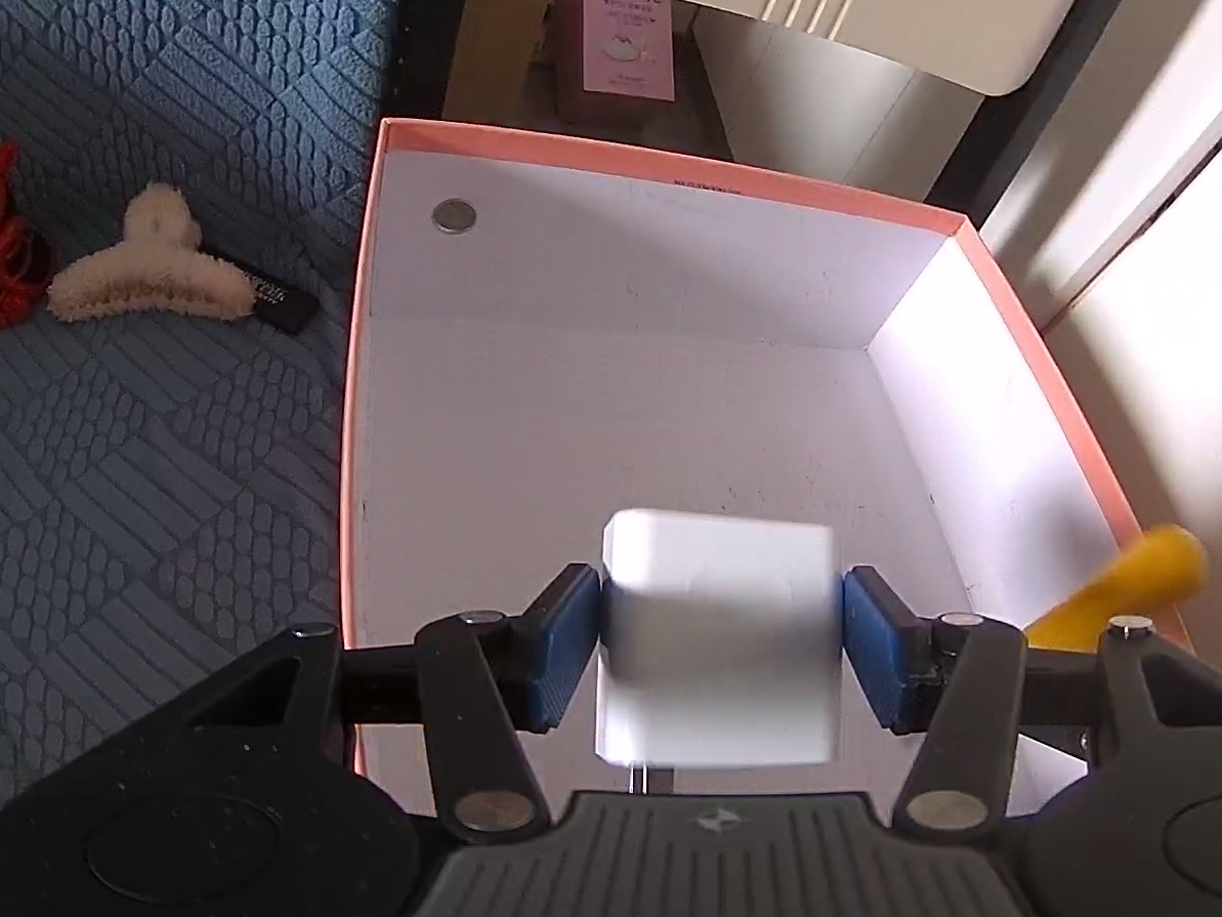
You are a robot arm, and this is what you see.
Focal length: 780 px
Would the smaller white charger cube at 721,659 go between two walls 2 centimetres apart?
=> no
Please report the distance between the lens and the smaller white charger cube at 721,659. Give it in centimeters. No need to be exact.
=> 13 centimetres
